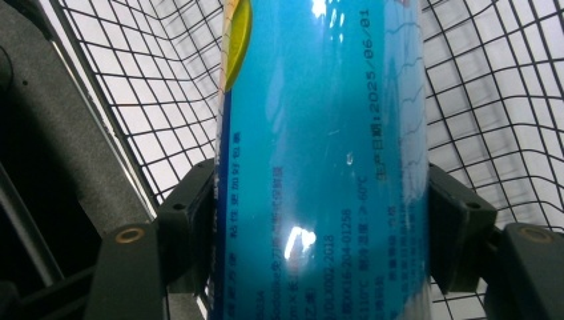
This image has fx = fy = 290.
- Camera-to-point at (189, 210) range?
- 7.1 cm.
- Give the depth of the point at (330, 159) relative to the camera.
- 6.1 cm.
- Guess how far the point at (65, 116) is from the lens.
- 109.4 cm.
